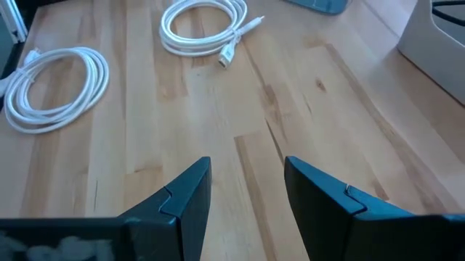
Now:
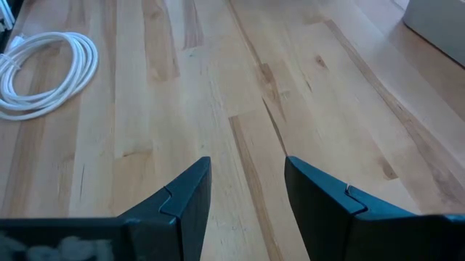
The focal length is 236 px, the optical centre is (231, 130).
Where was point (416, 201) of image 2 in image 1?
hidden
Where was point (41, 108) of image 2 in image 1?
[56, 122]
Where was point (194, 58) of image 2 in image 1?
[201, 77]
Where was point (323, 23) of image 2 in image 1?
[323, 47]
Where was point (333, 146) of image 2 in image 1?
[330, 168]
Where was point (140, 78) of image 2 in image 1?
[150, 95]
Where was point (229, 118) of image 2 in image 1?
[235, 138]
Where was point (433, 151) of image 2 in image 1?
[421, 175]
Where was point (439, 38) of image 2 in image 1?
[430, 67]
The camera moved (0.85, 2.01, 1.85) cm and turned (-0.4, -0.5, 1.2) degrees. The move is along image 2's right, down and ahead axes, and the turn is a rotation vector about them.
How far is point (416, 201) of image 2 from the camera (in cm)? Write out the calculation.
Match in image 1: hidden, so can't triangulate
Depth ≈ 19.4 cm
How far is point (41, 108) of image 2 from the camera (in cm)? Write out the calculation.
Match in image 1: (56, 122)
Lens distortion: small
Corrected for the turn = (56, 122) rotated by (0.4, 0.5, -1.2) degrees = (59, 124)
Parallax in x = 59 − 41 = 18 px
Pixels from centre = 59 − 231 = -172 px
Depth = (focal length × move right − pixels from centre × move ahead) ÷ parallax = (236 × 0.85 − (-172) × 1.85) ÷ 18 = (200.6 − (-318.2)) ÷ 18 = 518.8 ÷ 18 = 28.8 cm
